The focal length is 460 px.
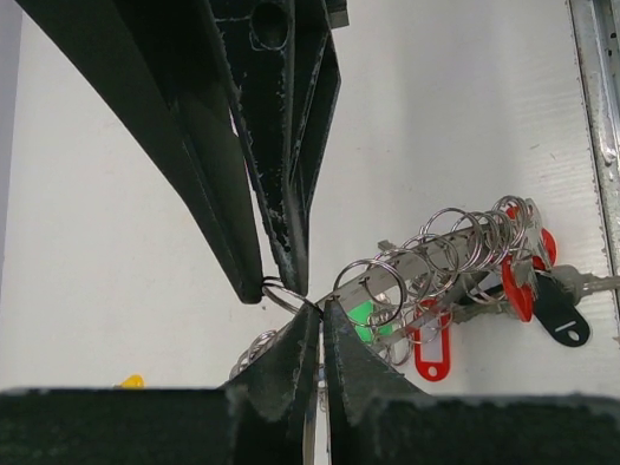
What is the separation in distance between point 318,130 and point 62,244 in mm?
492

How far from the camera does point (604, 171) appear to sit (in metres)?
0.241

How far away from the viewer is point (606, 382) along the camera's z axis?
221 millimetres

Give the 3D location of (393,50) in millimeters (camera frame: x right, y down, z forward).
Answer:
(58, -127, 325)

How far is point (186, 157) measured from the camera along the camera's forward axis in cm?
11.6

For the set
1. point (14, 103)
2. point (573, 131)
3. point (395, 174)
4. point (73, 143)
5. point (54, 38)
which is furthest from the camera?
point (14, 103)

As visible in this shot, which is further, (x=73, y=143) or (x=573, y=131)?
(x=73, y=143)

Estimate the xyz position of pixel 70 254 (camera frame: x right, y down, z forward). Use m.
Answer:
(-0.274, 0.025, 0.534)

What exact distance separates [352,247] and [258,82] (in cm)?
22.4

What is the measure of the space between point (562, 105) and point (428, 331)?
0.150 m

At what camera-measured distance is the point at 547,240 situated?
0.245 metres

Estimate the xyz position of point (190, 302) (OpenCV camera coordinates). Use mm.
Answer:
(-104, 62, 405)

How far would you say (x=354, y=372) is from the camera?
3.38 inches

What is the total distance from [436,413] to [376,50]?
0.336 meters

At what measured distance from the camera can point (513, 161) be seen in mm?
266

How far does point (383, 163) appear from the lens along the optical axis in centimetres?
31.6

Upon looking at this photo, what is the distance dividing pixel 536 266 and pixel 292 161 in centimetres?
16.3

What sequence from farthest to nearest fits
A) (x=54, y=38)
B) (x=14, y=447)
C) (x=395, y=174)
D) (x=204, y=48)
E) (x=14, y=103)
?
(x=14, y=103) > (x=395, y=174) > (x=204, y=48) > (x=54, y=38) > (x=14, y=447)

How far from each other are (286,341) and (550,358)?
0.632 feet

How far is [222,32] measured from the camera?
0.318 ft

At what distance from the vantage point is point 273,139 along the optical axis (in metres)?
0.113

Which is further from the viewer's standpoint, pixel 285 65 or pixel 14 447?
pixel 285 65

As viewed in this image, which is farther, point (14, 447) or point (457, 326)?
point (457, 326)
